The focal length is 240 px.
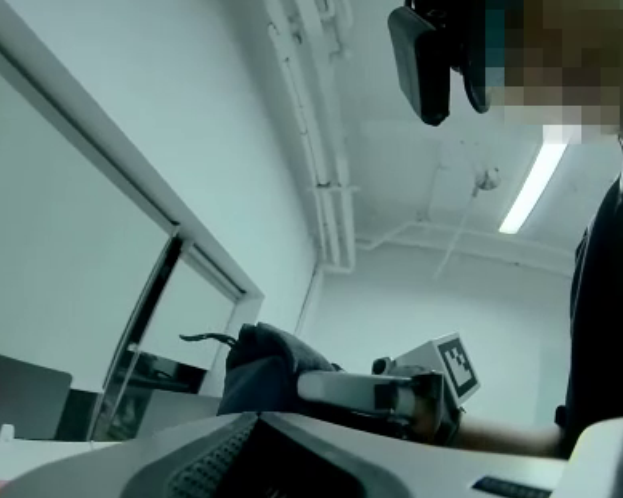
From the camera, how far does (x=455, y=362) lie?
0.672ft

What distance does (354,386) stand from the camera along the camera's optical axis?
6.28 inches

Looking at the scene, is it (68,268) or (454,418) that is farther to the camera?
(68,268)

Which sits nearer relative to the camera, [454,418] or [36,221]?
[454,418]

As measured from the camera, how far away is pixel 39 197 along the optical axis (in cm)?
32.1

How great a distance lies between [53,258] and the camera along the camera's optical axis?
36.6 cm

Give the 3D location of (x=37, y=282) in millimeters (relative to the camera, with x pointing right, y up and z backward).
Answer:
(-603, -43, -324)

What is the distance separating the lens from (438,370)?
7.61 inches

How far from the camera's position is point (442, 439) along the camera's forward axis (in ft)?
0.543

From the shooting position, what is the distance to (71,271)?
0.413m

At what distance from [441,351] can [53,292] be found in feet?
2.436

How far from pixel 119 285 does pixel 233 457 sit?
2.381 ft

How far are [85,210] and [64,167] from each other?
0.121 meters

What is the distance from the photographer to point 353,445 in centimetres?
6.9

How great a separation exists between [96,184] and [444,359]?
29.96 inches

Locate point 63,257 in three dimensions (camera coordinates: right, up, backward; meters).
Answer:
(-0.579, 0.011, -0.391)

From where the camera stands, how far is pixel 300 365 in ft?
0.549

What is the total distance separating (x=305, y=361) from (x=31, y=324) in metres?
0.640

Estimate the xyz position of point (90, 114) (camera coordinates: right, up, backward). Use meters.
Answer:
(-0.500, 0.364, -0.414)

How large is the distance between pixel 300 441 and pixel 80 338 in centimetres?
73.1
